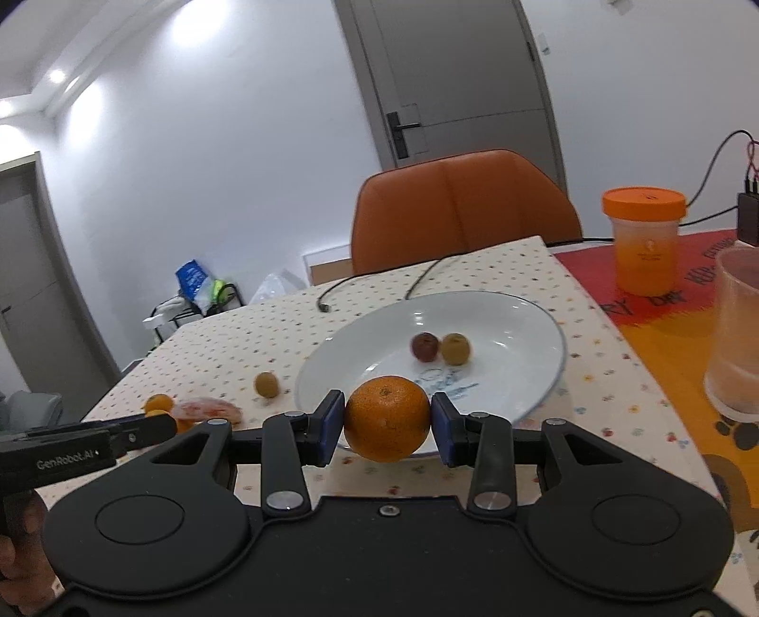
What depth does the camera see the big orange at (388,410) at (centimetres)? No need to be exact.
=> 12cm
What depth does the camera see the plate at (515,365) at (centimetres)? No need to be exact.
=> 27cm
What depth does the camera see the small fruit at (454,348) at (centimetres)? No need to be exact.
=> 29cm
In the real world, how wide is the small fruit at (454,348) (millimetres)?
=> 25mm
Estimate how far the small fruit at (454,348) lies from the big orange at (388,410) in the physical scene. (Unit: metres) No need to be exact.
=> 0.18m
